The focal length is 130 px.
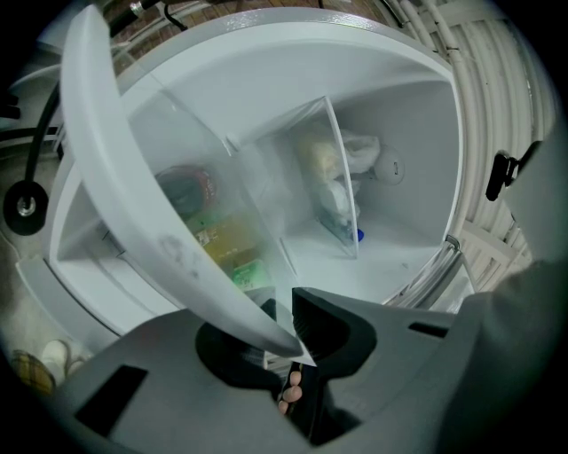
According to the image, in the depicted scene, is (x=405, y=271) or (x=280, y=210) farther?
(x=280, y=210)

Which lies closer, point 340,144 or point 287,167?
point 340,144

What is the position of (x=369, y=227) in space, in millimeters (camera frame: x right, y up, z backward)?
(315, -6, -449)

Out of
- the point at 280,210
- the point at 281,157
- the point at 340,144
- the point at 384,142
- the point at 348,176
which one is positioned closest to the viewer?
the point at 340,144

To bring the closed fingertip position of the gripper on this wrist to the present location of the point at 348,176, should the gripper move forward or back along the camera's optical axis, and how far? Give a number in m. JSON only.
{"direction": "forward", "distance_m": 0.144}

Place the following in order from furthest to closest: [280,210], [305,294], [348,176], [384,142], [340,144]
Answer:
1. [280,210]
2. [384,142]
3. [348,176]
4. [340,144]
5. [305,294]

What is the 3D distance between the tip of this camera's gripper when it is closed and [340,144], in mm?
257

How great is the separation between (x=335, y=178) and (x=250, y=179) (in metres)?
0.295

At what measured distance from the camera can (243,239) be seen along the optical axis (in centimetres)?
29.9

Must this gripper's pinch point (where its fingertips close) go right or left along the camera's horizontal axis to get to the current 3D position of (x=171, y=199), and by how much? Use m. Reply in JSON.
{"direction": "left", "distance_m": 0.202}

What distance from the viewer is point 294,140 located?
42.6 centimetres

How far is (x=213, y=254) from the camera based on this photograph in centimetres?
28.0

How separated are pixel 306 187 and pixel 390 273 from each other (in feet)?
1.405

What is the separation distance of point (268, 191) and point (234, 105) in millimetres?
389

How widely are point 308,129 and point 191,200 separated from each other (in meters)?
0.415

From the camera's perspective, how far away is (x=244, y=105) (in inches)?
5.28

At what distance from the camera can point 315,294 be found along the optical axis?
0.082 meters

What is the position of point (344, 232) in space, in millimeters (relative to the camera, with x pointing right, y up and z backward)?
(203, -23, -429)

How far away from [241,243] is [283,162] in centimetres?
34.7

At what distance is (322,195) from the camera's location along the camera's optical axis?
434mm

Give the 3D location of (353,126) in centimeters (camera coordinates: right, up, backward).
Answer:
(23.4, 33.8, -36.3)

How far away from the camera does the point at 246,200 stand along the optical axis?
0.501m

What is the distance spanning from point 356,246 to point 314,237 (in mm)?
197

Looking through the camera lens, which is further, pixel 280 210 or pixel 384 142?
pixel 280 210

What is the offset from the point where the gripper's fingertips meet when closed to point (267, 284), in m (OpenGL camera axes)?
(-0.054, -0.105, -0.235)

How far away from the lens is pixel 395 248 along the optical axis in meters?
0.338

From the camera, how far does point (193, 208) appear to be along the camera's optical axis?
23.1 cm
